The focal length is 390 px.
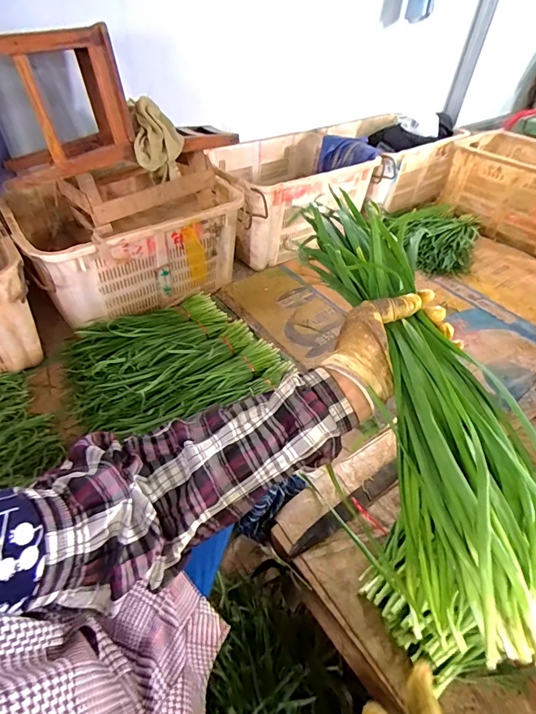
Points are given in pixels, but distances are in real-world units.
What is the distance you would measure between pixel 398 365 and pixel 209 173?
1044 millimetres

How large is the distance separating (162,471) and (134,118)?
106.0 centimetres

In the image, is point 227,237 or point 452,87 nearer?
point 227,237

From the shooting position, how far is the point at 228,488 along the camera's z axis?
0.328 m

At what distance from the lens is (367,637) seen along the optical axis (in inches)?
21.18

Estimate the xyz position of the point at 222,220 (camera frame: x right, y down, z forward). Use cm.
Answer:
(-14.8, -44.0, 123.5)

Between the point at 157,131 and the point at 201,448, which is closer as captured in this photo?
the point at 201,448

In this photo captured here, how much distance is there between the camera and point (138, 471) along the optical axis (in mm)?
309

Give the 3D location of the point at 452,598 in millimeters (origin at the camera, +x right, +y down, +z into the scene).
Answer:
(137, 179, 306)

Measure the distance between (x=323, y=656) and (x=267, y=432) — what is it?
20.20 inches

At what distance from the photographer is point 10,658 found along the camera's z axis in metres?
0.219

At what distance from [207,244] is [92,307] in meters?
0.409

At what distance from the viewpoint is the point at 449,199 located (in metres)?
1.790

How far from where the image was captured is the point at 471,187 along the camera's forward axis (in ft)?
5.611

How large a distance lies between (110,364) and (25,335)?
9.20 inches

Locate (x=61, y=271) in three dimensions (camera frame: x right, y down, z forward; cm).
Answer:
(-52.6, -21.9, 96.7)

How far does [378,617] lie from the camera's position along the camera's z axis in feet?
1.851

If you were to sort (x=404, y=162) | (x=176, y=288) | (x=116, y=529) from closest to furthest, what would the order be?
(x=116, y=529) → (x=176, y=288) → (x=404, y=162)

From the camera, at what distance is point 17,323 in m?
0.971

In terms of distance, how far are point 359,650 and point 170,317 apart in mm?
948

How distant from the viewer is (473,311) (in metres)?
1.453

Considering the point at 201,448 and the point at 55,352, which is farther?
the point at 55,352

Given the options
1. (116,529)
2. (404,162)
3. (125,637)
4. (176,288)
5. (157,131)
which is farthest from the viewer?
(404,162)
